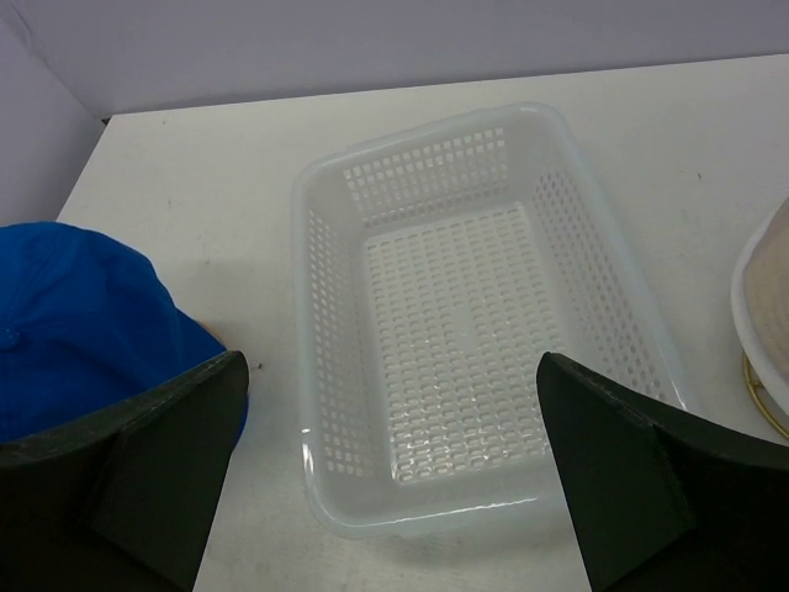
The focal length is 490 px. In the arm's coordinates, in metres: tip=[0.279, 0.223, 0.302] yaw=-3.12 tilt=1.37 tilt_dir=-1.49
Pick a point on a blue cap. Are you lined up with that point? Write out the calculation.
Blue cap: pixel (94, 333)
Where the gripper would land if it went straight down: (482, 480)
Gap right in the image ≈ -0.243 m
Gap up in the image ≈ 0.080 m
Image right, in the arm's axes = (cos(yaw), sin(yaw)) = (cos(-3.12), sin(-3.12)) = (-1.000, -0.022)
Image up, in the arm's axes = (-sin(yaw), cos(yaw)) = (0.022, -1.000)
Move = gap right * image right + gap up * image up = -0.243 * (-1.000, -0.022) + 0.080 * (0.022, -1.000) = (0.245, -0.075) m
Target = tip + move = (0.279, 0.223) + (0.245, -0.075) = (0.524, 0.148) m
Distance to move = sqrt(0.245^2 + (-0.075)^2) = 0.256 m
Lined up (within 0.02 m)? 0.256 >= 0.02, so no
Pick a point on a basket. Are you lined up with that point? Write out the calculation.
Basket: pixel (461, 249)
Where the gripper would land if it went straight down: (482, 480)
Gap right in the image ≈ -0.003 m
Gap up in the image ≈ 0.230 m
Image right, in the arm's axes = (cos(yaw), sin(yaw)) = (cos(-3.12), sin(-3.12)) = (-1.000, -0.022)
Image up, in the arm's axes = (-sin(yaw), cos(yaw)) = (0.022, -1.000)
Move = gap right * image right + gap up * image up = -0.003 * (-1.000, -0.022) + 0.230 * (0.022, -1.000) = (0.008, -0.230) m
Target = tip + move = (0.279, 0.223) + (0.008, -0.230) = (0.287, -0.007) m
Distance to move = sqrt(0.008^2 + (-0.230)^2) = 0.230 m
Lined up (within 0.02 m)? 0.230 >= 0.02, so no
